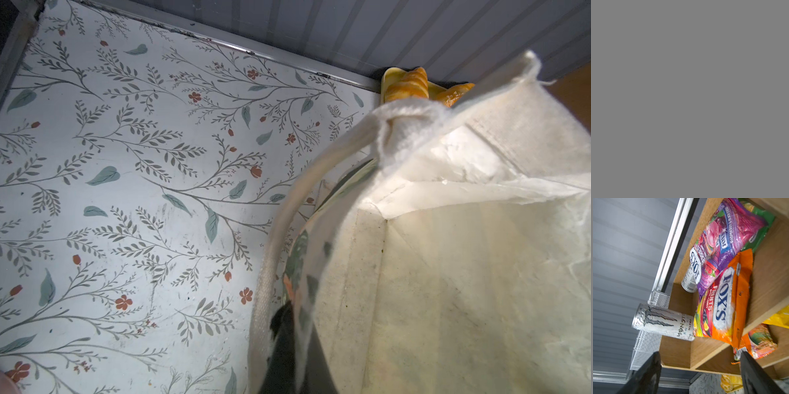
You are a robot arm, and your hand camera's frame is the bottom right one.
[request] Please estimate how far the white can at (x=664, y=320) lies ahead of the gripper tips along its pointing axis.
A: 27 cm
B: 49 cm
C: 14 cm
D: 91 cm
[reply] C
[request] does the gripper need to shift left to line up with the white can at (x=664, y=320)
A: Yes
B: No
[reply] A
